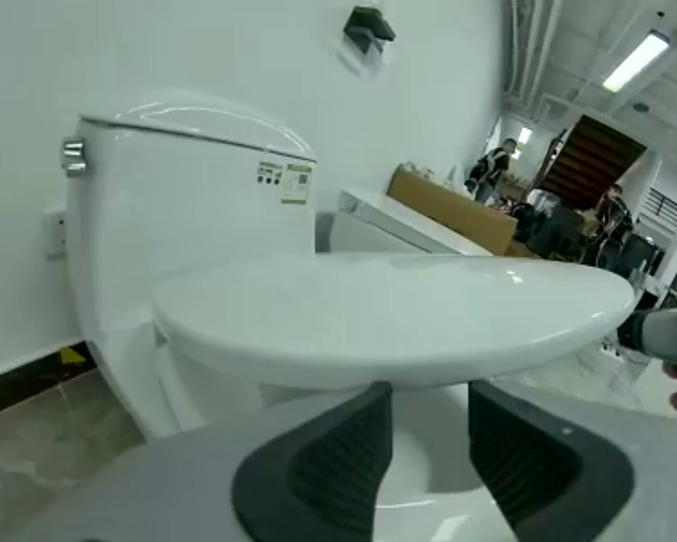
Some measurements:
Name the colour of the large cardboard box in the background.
Brown
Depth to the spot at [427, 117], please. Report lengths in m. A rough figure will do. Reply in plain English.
Looks like 1.6 m.
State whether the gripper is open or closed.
Open
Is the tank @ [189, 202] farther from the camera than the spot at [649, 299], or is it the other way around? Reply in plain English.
The spot at [649, 299] is the more distant one.
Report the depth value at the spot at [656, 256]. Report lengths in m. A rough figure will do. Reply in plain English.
That's 2.4 m.
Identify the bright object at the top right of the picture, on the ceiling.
It is a long ceiling light that is switched on.
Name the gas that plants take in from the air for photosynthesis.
Carbon dioxide
